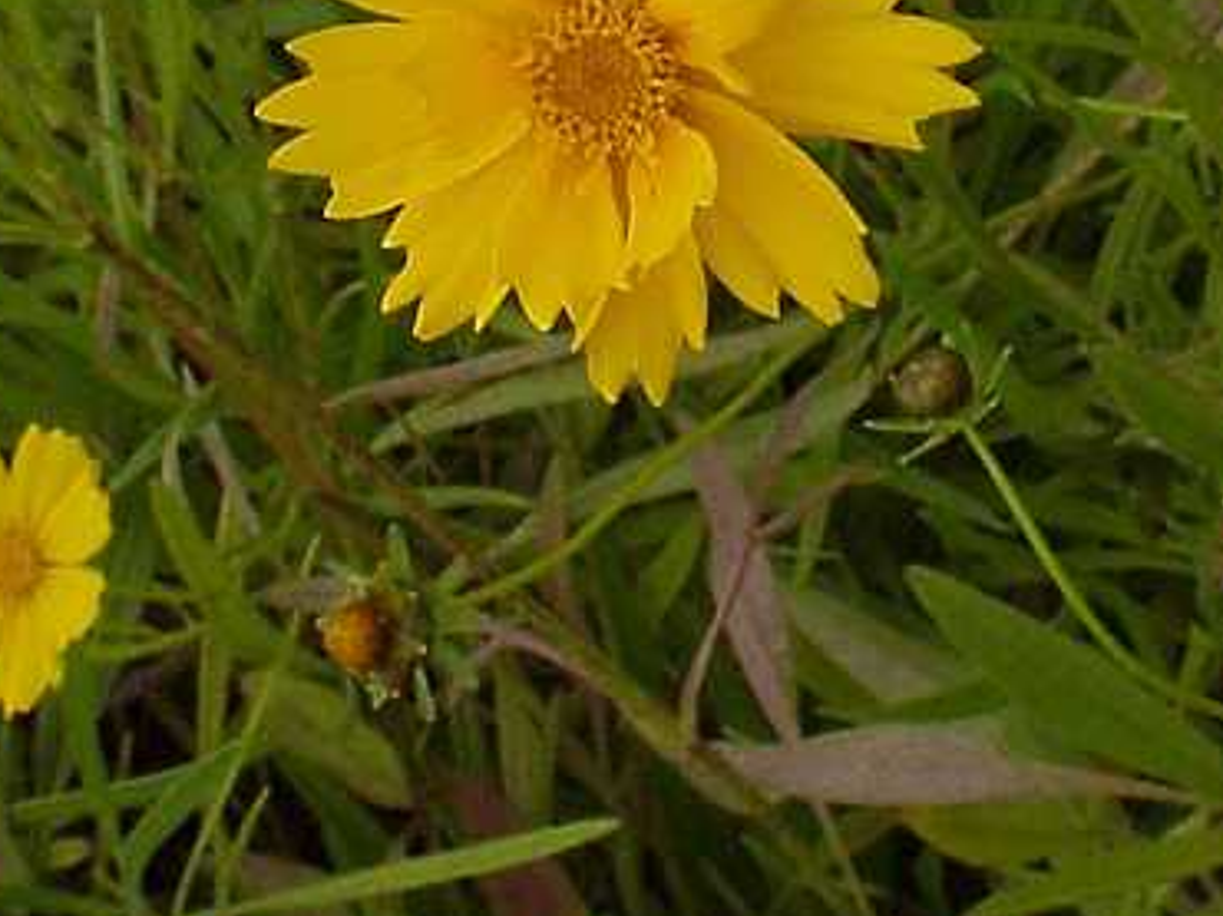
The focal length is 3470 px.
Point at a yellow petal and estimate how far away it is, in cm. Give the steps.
Position in the image: (398, 110)
Endpoints: (276, 153), (520, 84)
Apparent size = √((520 - 276)² + (153 - 84)²) = 254 px
Physical size ≈ 2.0 cm
Distance = focal length · physical size / apparent size = 3470 · 2.0 / 254 = 27.3 cm
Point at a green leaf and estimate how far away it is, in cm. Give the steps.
Position in the image: (428, 871)
Endpoints: (233, 914), (619, 825)
Apparent size = √((619 - 233)² + (914 - 825)²) = 396 px
Physical size ≈ 3.3 cm
Distance = focal length · physical size / apparent size = 3470 · 3.3 / 396 = 28.9 cm
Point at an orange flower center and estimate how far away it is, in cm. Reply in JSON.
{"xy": [603, 74], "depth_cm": 27.1}
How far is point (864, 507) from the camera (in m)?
0.366
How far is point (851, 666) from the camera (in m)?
0.324
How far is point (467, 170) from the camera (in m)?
0.269
